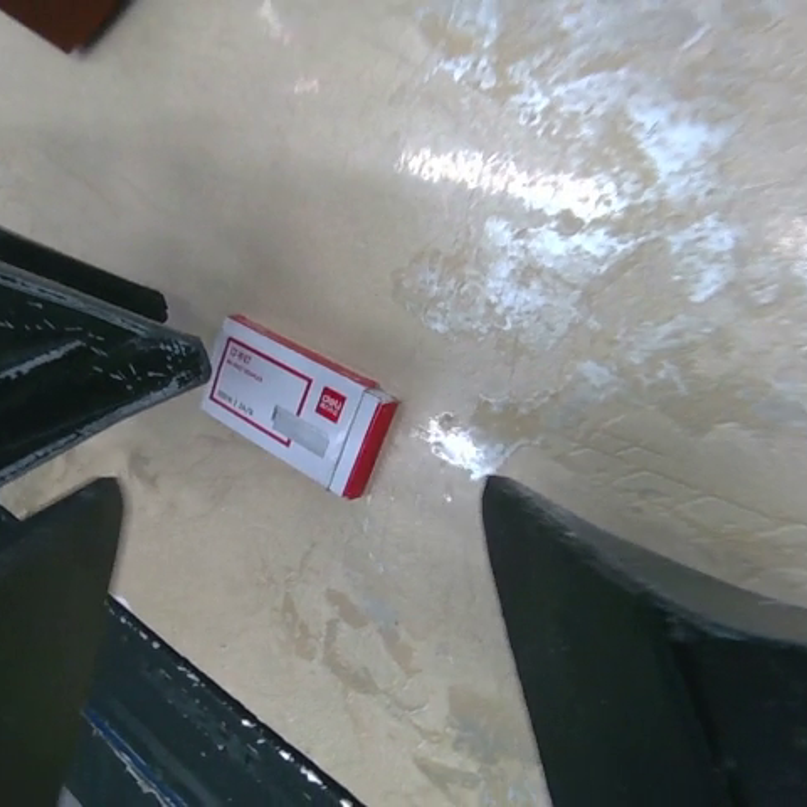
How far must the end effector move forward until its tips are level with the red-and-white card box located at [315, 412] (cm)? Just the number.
6.6
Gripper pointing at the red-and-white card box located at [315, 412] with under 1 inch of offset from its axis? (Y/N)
N
